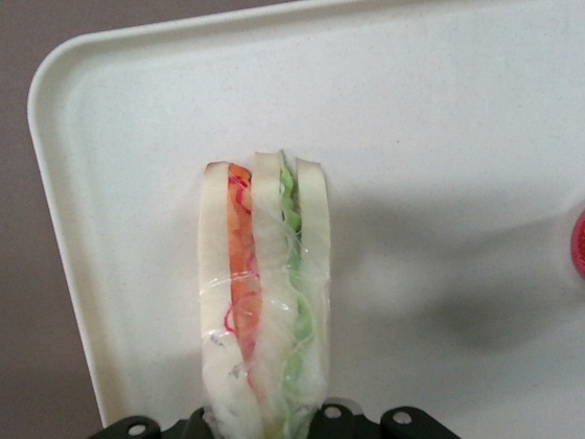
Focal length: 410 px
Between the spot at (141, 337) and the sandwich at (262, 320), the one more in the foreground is the sandwich at (262, 320).
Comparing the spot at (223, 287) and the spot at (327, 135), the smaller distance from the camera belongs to the spot at (223, 287).
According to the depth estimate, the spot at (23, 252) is 199 millimeters from the camera.
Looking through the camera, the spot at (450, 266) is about 184 millimeters away.
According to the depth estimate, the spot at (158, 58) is 178 millimeters from the camera.
